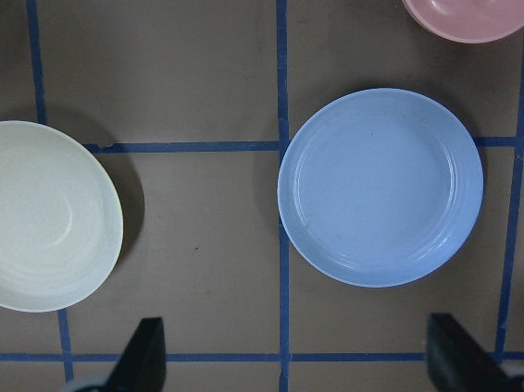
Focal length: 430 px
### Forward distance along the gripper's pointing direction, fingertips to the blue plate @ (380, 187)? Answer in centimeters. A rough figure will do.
29 centimeters.

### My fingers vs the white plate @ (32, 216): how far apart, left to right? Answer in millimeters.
Roughly 255 millimeters left.

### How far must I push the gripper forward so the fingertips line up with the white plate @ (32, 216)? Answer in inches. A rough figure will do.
Close to 12 inches.

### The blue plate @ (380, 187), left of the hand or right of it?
I'd say right.

